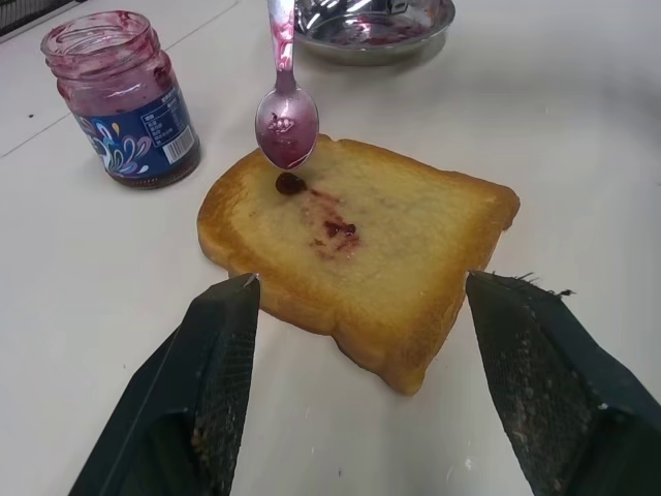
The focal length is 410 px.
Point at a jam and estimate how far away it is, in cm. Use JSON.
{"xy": [118, 85], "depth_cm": 19.2}
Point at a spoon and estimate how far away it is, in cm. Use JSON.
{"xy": [287, 118], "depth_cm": 17.4}
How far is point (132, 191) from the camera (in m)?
0.240
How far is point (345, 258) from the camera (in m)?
0.175
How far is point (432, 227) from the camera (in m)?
0.184
